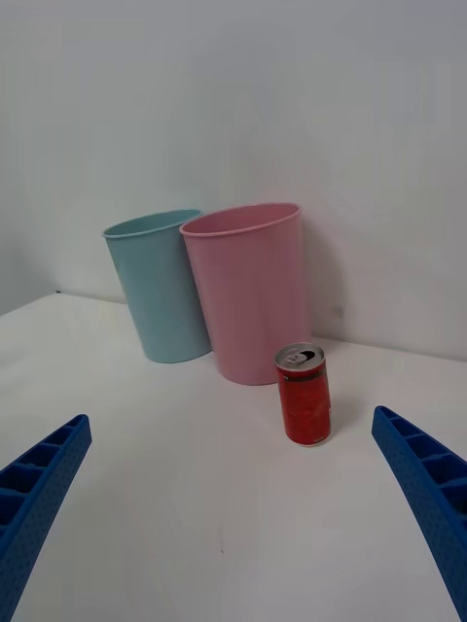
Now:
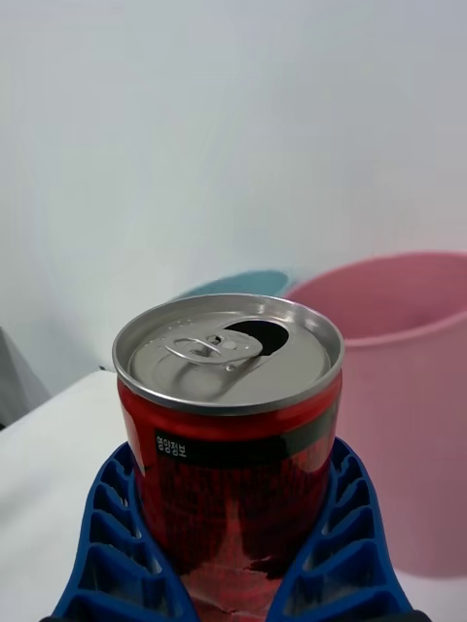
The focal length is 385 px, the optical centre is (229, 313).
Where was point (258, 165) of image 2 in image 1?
[187, 132]
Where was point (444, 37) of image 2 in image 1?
[287, 75]
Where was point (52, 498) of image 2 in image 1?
[14, 362]
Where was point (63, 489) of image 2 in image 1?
[24, 358]
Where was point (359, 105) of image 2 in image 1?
[246, 104]
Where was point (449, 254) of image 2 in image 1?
[287, 201]
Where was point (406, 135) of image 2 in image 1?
[269, 127]
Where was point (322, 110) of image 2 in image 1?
[226, 103]
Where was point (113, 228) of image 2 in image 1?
[78, 166]
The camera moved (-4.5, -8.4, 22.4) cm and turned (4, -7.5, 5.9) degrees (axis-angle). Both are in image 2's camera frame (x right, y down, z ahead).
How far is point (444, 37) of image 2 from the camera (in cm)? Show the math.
In image 1: (287, 75)
Lens distortion: too large to triangulate
Depth ~ 26.9 cm
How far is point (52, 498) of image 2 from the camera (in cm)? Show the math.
In image 1: (14, 362)
Lens distortion: small
With the camera's turn undone = (14, 362) rotated by (-4, 7.5, -5.9) degrees = (81, 404)
Parallax in y = 404 - 498 = -94 px
Pixels from centre = 404 - 313 = 91 px
Depth = (focal length * move down - pixels from centre * move ahead) / parallax = (385 * (-8.4) - 91 * 22.4) / (-94) = (-3234 - 2038.4) / (-94) = -5272.4 / (-94) = 56.1 cm
